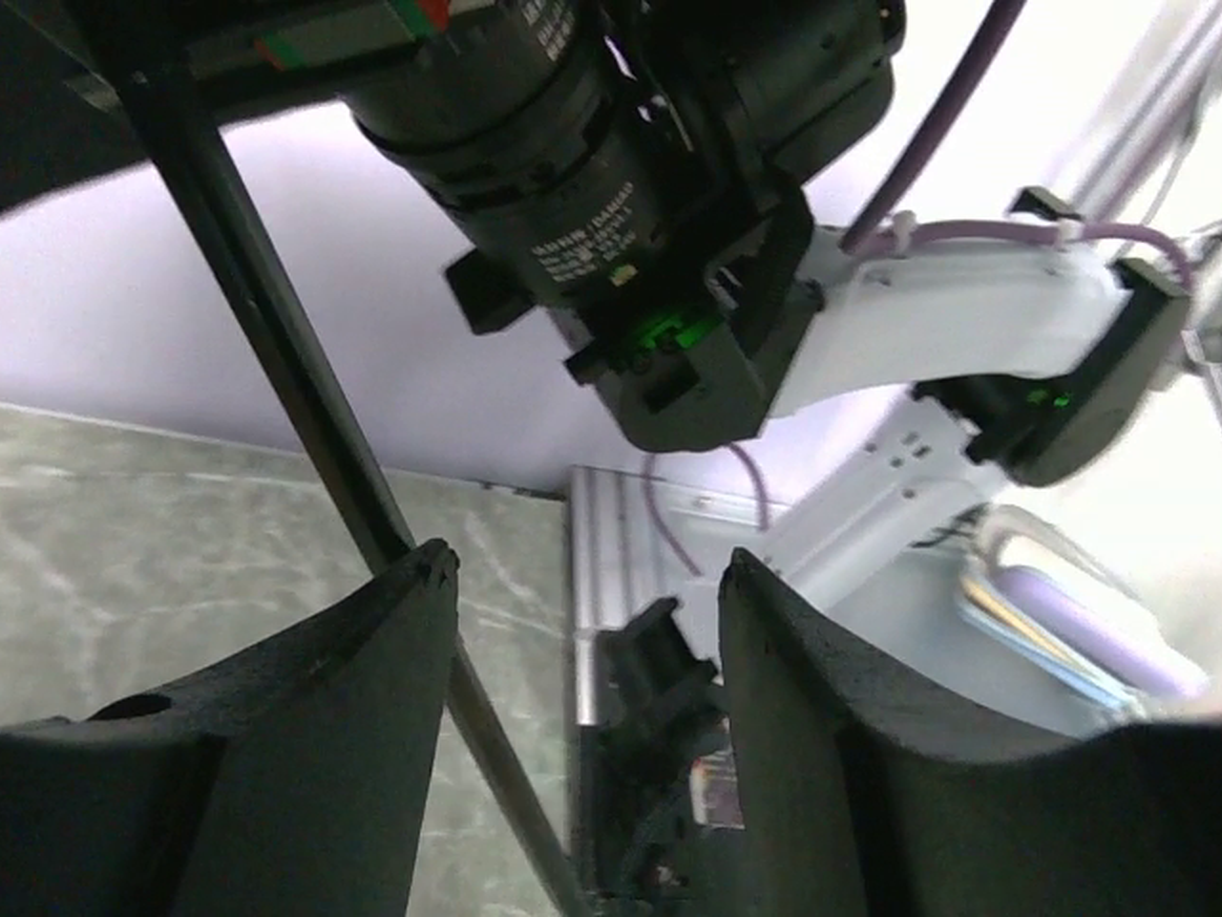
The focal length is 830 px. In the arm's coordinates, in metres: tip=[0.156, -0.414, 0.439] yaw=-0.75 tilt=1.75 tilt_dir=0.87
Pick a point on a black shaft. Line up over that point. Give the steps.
Black shaft: pixel (138, 62)
Where the gripper would land: below the image
Offset right in the image ≈ -0.077 m
Offset up in the image ≈ 0.012 m
Image right, in the arm's axes = (cos(yaw), sin(yaw)) = (cos(-0.75), sin(-0.75)) = (0.732, -0.682)
Image up, in the arm's axes = (-sin(yaw), cos(yaw)) = (0.682, 0.732)
Move = offset right × image right + offset up × image up = -0.077 × (0.732, -0.682) + 0.012 × (0.682, 0.732) = (-0.048, 0.061) m
New position = tip + move = (0.156, -0.414) + (-0.048, 0.061) = (0.108, -0.353) m
Length of the move = √((-0.048)² + 0.061²) = 0.078 m
Lined up already (within 0.02 m)? 0.078 ≥ 0.02, so no
